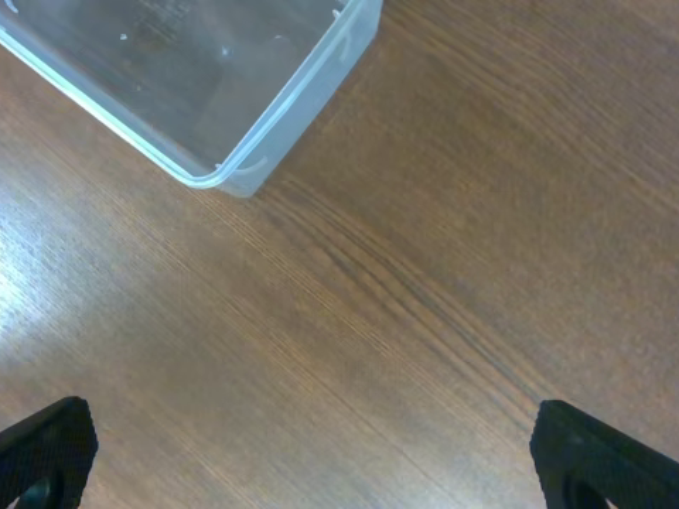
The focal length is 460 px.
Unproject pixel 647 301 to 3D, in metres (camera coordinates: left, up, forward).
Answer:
(-0.208, -0.032, 0.323)

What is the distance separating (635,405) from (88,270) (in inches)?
15.85

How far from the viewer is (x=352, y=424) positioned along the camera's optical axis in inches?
12.83

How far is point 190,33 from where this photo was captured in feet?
1.15

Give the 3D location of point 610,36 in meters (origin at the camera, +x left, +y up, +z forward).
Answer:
(-0.192, 0.156, 0.338)

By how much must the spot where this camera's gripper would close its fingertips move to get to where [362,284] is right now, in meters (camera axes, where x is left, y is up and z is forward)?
(-0.023, 0.013, 0.237)

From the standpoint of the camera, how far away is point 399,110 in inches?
13.37

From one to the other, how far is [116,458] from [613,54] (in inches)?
18.37

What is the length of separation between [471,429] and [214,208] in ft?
0.79

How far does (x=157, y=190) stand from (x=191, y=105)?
0.07 metres

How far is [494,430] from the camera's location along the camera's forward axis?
12.67 inches

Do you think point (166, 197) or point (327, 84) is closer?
point (327, 84)

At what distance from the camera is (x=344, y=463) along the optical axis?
12.78 inches

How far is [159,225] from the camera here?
34.1cm

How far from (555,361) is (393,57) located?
245 millimetres

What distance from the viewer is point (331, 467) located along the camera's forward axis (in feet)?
1.06

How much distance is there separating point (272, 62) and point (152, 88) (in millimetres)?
97

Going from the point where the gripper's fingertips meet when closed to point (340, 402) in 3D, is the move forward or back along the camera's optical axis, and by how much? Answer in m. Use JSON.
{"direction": "forward", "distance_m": 0.233}

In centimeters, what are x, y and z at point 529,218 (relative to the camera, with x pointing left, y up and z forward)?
(-13.3, 2.5, 33.1)

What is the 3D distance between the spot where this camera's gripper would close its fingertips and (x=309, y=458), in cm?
25.7

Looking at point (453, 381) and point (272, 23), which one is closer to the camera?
point (453, 381)

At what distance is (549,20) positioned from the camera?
1.115 ft

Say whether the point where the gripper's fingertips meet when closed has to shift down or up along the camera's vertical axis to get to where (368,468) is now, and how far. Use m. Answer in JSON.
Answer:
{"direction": "down", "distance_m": 0.116}

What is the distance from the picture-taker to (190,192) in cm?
34.2

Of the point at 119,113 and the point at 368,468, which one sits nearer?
the point at 368,468
